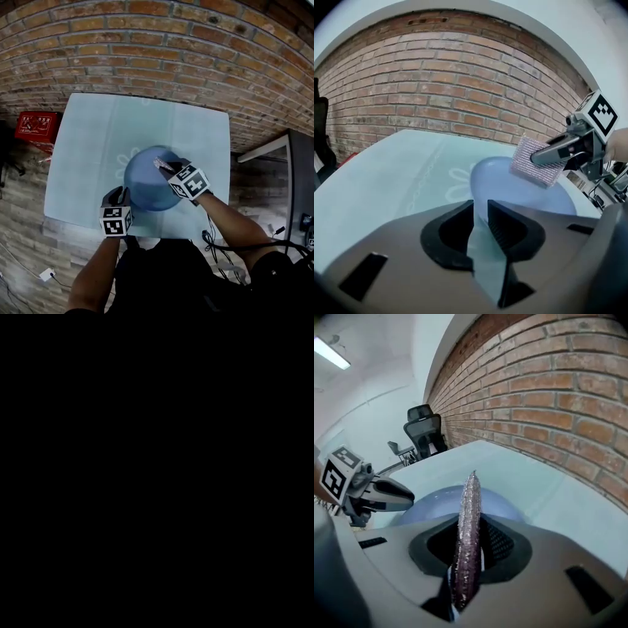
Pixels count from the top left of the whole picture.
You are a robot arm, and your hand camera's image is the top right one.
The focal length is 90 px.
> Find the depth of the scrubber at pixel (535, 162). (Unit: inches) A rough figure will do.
Roughly 6 inches.
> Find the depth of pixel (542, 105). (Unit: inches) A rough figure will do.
Roughly 16 inches.
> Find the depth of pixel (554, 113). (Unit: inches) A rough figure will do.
Roughly 17 inches.
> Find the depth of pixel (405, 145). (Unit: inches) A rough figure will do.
Roughly 11 inches.
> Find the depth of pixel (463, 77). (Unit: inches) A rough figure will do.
Roughly 14 inches.
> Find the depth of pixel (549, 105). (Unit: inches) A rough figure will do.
Roughly 16 inches.
